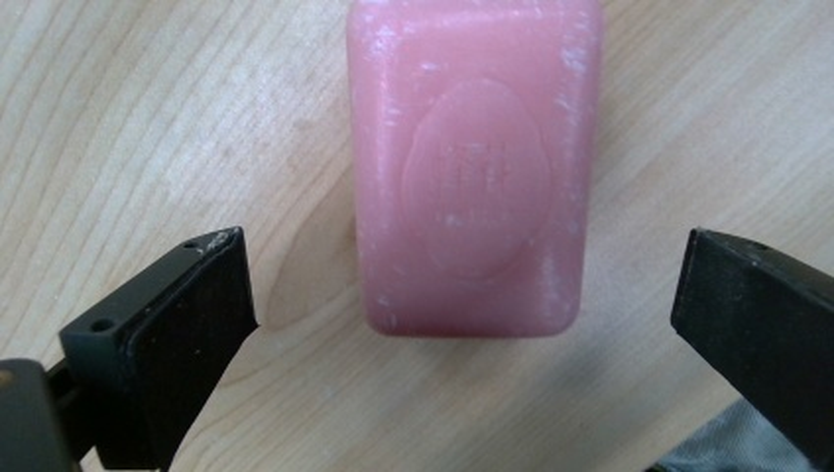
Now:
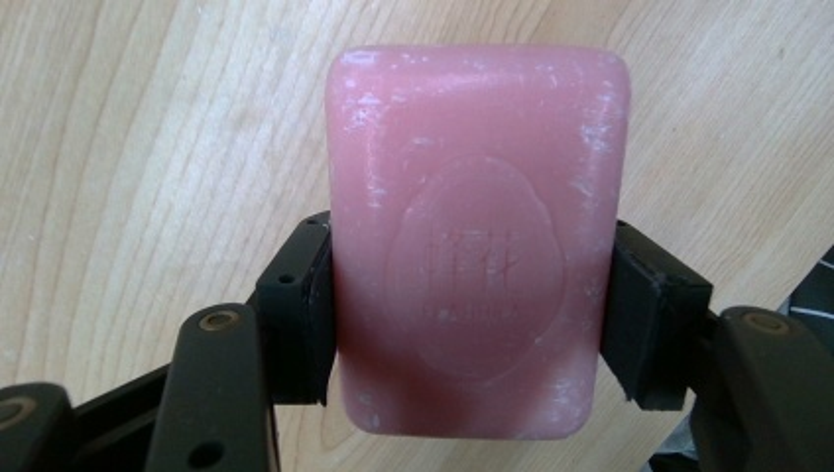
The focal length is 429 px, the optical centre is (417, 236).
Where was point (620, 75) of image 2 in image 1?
moved
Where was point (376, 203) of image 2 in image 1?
moved
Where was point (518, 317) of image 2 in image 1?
moved
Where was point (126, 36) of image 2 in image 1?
out of view
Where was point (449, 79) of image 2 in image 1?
moved
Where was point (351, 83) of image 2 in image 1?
moved
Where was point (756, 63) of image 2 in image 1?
out of view
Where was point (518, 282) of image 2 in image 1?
moved
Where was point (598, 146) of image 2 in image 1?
moved
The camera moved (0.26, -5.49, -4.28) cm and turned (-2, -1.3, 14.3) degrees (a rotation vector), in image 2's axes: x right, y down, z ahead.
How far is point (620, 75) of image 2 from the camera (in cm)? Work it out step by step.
Match in image 1: it moved, so can't triangulate
Estimated depth ≈ 6.4 cm
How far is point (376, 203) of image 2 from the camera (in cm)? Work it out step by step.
Match in image 1: it moved, so can't triangulate
Estimated depth ≈ 6.7 cm
